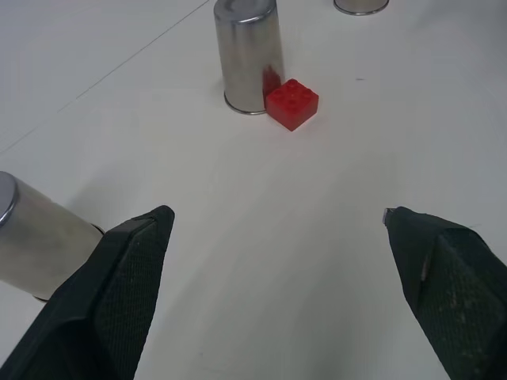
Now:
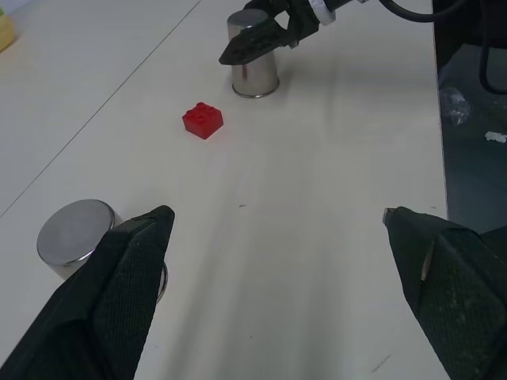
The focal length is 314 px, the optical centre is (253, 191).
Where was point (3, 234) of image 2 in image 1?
[143, 61]
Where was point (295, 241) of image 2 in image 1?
[405, 123]
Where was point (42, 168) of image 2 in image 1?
[180, 17]
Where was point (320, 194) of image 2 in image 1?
[443, 89]
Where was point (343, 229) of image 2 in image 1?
[459, 124]
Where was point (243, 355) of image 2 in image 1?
[329, 195]
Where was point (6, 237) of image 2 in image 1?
[145, 64]
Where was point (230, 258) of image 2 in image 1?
[336, 121]
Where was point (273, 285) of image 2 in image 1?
[372, 151]
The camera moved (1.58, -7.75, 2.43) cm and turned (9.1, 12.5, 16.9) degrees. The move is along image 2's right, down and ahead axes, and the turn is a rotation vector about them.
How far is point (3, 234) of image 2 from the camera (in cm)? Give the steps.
Match in image 1: (143, 61)
Lens distortion: small
Corrected for the turn = (143, 61) rotated by (-9.1, -12.5, -16.9) degrees = (37, 154)
Disparity in y = 154 − 234 = -80 px
Pixels from centre = 154 − 191 = -37 px
Depth = (focal length × move down − pixels from centre × move ahead) / disparity = (314 × (-7.75) − (-37) × 2.43) / (-80) = (-2433.5 − (-89.91)) / (-80) = -2343.59 / (-80) = 29.3 cm
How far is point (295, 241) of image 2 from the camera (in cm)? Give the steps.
Match in image 1: (405, 123)
Lens distortion: small
Corrected for the turn = (405, 123) rotated by (-9.1, -12.5, -16.9) degrees = (309, 149)
Disparity in y = 149 − 241 = -92 px
Pixels from centre = 149 − 191 = -42 px
Depth = (focal length × move down − pixels from centre × move ahead) / disparity = (314 × (-7.75) − (-42) × 2.43) / (-92) = (-2433.5 − (-102.06)) / (-92) = -2331.44 / (-92) = 25.3 cm
